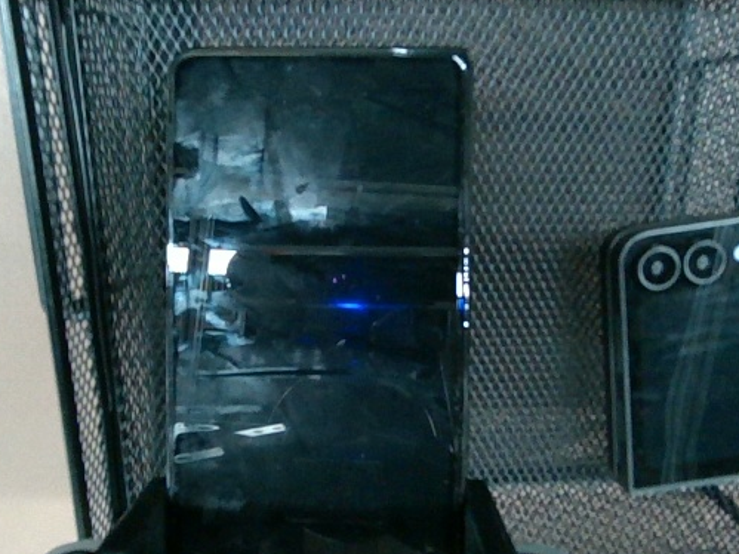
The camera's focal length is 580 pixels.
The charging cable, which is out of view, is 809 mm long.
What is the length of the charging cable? The charging cable is 809 mm long.
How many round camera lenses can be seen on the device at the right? Two round camera lenses can be seen on it.
what's the real distance the spot at pixel column 476, row 159 to the long slim black phone located at column 316, row 294
Measure in cm. No need to be exact. Write numbers in words. Thirteen centimetres.
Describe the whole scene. A tall, dark device with a shiny, reflective face is near the middle, over a dark mesh container. A smaller dark device with a pale rim is partly in view on the right. Dark gripper parts show at the bottom edge, and a strip of pale surface is visible on the left.
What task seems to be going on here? Picking up or placing a phone
Who is nearer to the camera, the spot at pixel column 476, row 159 or the small square black flip phone located at column 721, row 344? The small square black flip phone located at column 721, row 344.
Estimate depth: the long slim black phone located at column 316, row 294. Measure in cm. No need to be exact. Write numbers in words. Fourteen centimetres.
Please give distance of the spot at pixel column 699, row 187 from the spot at pixel column 184, row 261. Measure in cm. No need to be exact. Write numbers in words. Twenty-two centimetres.
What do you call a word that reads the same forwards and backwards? A palindrome
